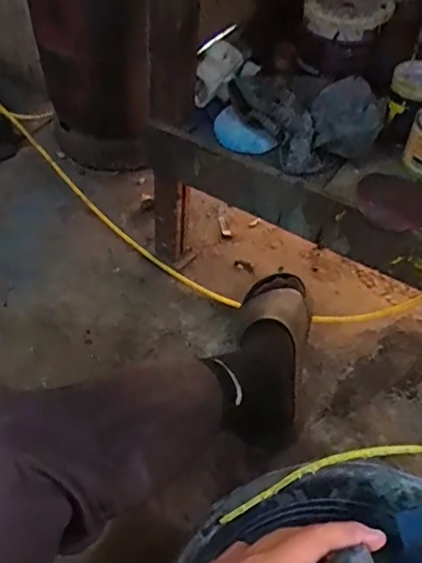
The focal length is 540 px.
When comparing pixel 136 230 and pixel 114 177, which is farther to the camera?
pixel 114 177

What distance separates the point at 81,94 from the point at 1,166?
22.3 cm

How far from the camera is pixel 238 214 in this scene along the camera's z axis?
1.022 metres

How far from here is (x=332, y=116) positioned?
681mm

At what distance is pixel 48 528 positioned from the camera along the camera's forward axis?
0.409 metres

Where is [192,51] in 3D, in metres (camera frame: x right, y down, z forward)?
(-0.025, -0.294, 0.717)

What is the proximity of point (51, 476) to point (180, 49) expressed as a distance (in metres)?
0.544

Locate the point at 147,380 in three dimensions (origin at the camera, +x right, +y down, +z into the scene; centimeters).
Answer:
(-6.3, 9.8, 52.7)

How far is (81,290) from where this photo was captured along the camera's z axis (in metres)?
0.901

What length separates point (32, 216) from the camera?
1016 millimetres

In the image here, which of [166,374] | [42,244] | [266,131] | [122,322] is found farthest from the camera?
[42,244]

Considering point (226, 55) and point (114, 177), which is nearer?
point (226, 55)

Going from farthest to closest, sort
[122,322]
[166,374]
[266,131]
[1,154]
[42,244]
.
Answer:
[1,154] > [42,244] > [122,322] > [266,131] > [166,374]

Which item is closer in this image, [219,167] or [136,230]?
[219,167]

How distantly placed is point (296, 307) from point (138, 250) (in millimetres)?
304

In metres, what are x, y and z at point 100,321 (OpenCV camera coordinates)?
(-0.184, 0.068, 0.894)

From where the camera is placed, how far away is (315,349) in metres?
0.855

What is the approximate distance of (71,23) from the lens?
93.8cm

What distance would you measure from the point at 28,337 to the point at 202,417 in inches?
16.57

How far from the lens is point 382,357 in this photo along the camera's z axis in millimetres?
857

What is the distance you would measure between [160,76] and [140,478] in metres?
0.514

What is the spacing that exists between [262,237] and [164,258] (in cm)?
18.7

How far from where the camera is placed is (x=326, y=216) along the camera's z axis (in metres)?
0.680
